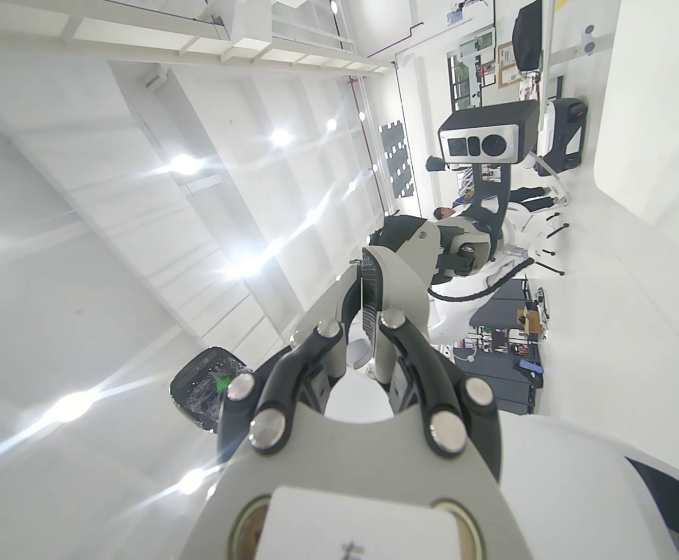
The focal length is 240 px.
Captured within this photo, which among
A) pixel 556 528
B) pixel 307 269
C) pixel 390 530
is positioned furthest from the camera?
pixel 307 269

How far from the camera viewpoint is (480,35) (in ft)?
16.465

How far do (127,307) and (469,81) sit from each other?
7288 millimetres

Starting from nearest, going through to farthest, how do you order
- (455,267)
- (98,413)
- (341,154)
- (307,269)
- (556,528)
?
1. (455,267)
2. (556,528)
3. (98,413)
4. (307,269)
5. (341,154)

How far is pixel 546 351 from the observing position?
3.682 meters

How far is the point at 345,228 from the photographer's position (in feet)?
21.082

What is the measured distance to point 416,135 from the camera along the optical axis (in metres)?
6.315

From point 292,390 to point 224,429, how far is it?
0.072 ft

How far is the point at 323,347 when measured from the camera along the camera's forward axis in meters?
0.091

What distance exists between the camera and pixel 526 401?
13.391 ft

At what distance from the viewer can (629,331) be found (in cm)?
152.7

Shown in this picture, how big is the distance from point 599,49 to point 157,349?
5.275 m

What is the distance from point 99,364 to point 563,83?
5675mm

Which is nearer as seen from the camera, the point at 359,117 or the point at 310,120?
the point at 310,120

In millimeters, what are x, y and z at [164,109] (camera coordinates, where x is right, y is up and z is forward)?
(-2652, 2068, 3214)

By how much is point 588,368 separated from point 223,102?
5718 mm

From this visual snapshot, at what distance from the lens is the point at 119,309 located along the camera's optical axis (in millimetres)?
2729

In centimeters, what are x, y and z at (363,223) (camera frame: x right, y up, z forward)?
(10.0, 114.0, 706.9)

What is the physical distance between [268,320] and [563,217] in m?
4.680

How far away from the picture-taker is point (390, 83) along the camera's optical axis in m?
6.231

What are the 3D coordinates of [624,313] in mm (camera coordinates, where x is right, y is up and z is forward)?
(1754, -344, 1571)

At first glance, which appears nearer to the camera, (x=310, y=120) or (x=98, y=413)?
(x=98, y=413)

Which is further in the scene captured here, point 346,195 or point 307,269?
point 346,195
